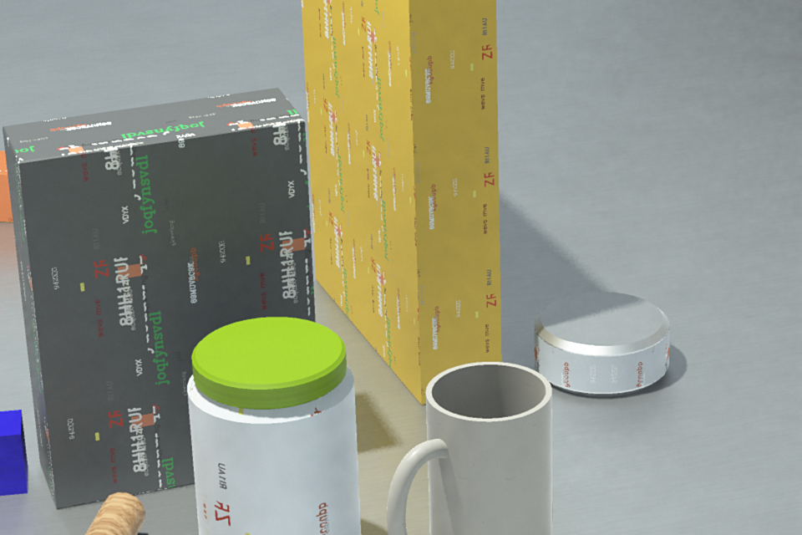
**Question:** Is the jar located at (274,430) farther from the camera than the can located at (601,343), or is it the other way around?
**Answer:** the can

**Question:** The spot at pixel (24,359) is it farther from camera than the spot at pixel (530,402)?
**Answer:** yep

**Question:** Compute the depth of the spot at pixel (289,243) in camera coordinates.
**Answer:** 1.32 metres

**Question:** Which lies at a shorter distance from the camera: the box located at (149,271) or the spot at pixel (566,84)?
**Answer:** the box located at (149,271)

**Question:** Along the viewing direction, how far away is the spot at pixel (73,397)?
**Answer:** 1.32 metres

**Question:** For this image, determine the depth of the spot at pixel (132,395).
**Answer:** 1.33 metres

